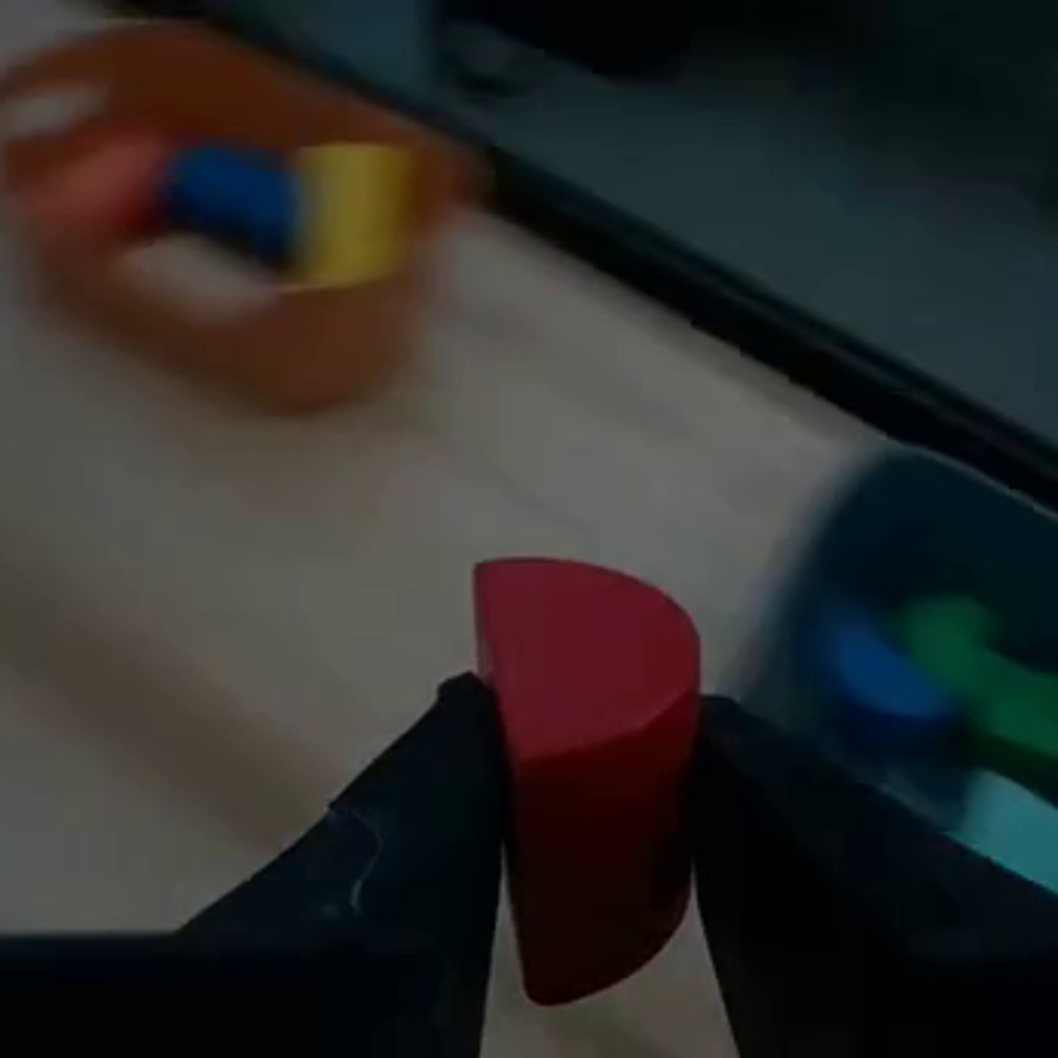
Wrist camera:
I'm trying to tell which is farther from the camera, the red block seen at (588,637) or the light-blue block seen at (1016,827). The light-blue block is farther.
